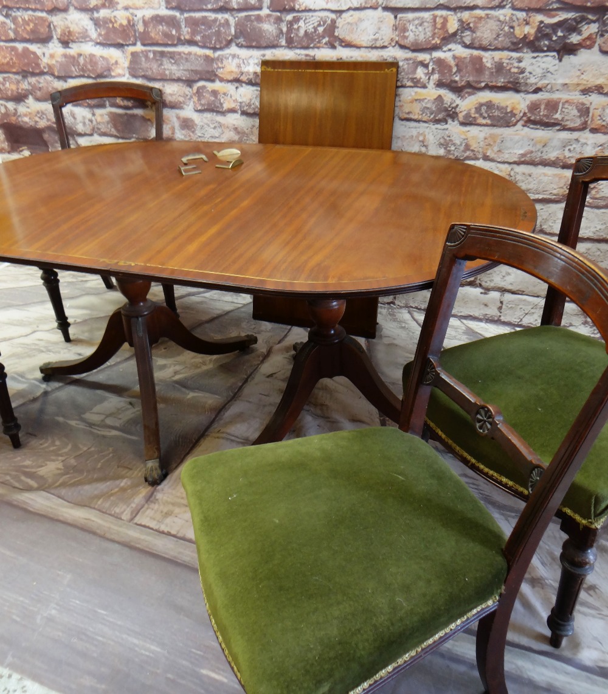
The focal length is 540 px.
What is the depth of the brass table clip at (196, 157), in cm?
163.7
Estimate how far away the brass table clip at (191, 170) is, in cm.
153.3
